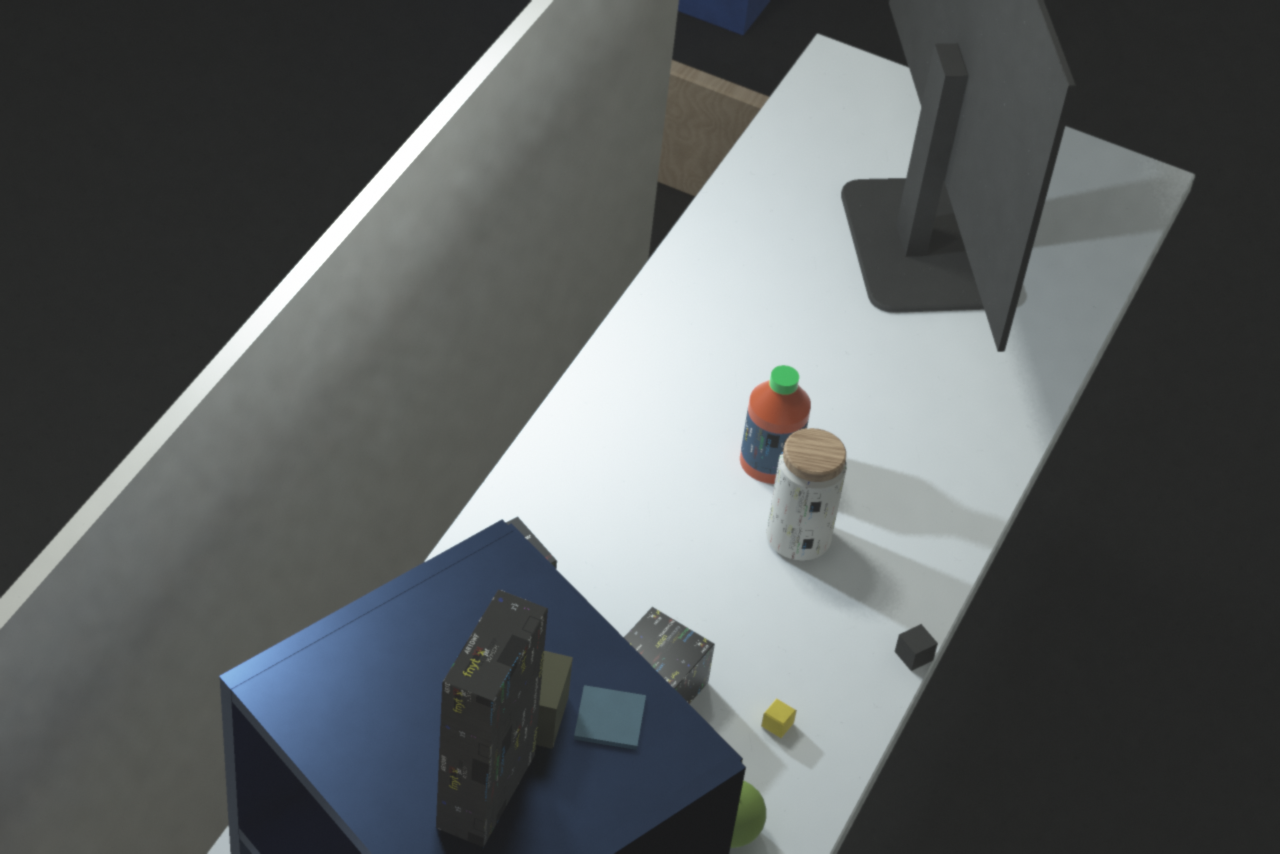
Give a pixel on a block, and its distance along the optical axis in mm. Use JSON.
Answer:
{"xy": [916, 647], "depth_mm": 2560}

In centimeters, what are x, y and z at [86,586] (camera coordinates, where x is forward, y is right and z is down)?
(237.7, -51.3, 14.8)

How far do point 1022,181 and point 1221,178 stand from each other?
205.9 centimetres

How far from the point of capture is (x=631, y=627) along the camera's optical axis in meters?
2.584

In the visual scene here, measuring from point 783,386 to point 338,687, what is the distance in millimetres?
784

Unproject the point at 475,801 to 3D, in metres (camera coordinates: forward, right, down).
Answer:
(1.881, -0.121, 0.275)

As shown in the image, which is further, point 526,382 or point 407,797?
point 526,382

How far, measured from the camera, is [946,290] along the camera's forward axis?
9.652ft

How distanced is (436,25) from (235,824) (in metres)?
2.732

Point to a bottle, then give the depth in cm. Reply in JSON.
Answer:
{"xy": [772, 422], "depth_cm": 266.4}

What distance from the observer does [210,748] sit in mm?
2833

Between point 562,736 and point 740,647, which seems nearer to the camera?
point 562,736

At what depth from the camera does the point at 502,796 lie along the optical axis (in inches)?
75.63

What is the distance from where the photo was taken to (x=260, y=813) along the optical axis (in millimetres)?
2149

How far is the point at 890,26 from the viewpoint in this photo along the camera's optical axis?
476.8 cm

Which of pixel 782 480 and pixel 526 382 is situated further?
pixel 526 382

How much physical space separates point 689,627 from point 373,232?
0.532m

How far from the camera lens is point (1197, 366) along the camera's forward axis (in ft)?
13.856

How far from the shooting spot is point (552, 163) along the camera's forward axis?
123.25 inches
